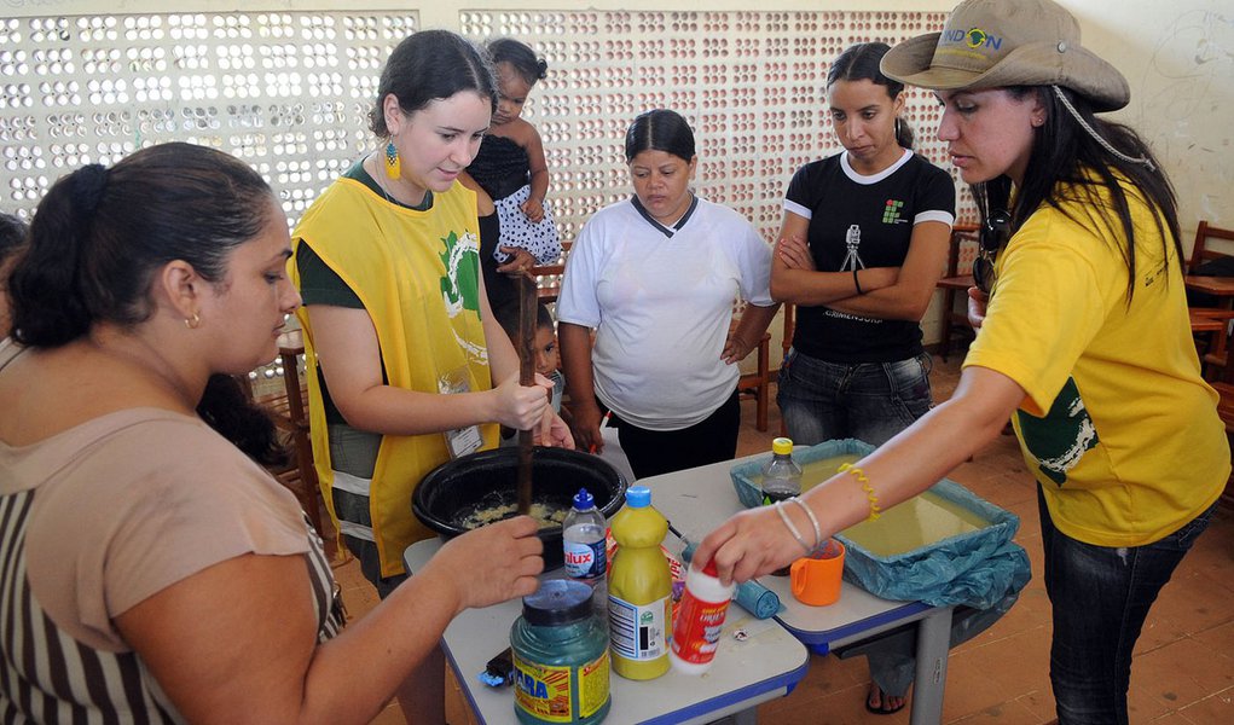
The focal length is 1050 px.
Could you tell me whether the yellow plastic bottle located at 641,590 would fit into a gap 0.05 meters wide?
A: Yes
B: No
B: No
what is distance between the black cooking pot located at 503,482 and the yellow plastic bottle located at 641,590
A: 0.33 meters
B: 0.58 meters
B: 0.58 meters
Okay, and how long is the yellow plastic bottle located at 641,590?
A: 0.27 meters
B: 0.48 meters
A: 0.27 meters
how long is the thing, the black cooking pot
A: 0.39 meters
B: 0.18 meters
A: 0.39 meters
